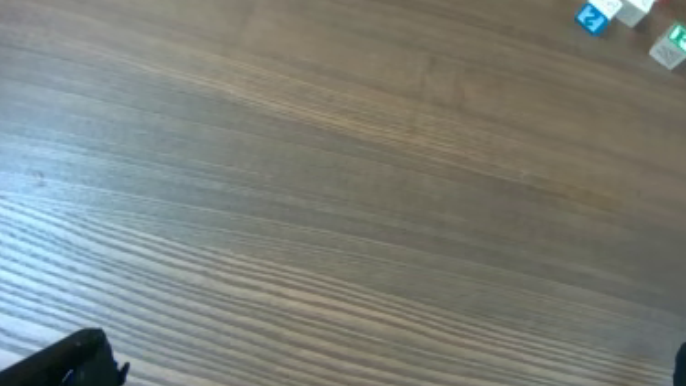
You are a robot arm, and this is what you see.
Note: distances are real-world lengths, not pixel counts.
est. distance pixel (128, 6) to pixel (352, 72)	194 millimetres
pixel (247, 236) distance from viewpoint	455 millimetres
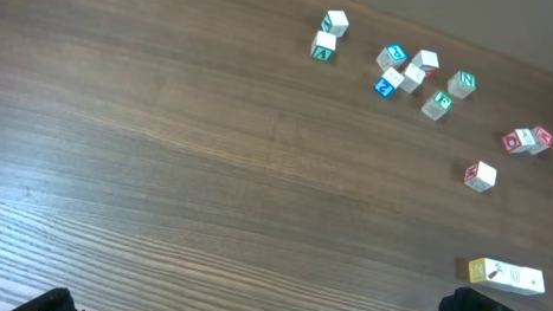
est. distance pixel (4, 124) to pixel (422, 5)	674 millimetres
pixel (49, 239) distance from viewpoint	396 millimetres
